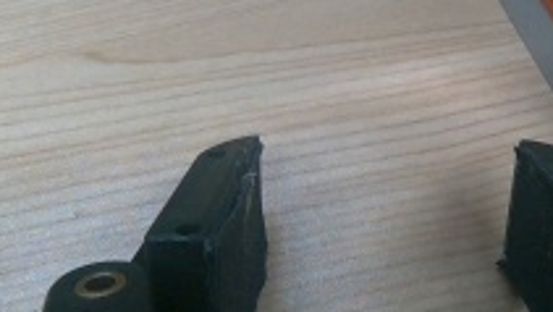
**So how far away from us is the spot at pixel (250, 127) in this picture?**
4.8 in

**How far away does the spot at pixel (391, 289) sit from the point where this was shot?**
4.0 in

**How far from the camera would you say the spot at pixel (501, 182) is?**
4.4 in

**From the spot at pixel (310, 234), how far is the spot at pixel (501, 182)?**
1.6 in

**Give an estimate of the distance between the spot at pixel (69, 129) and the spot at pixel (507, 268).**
3.7 in

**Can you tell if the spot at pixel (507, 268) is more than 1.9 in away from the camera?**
yes

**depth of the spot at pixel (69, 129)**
4.9 in

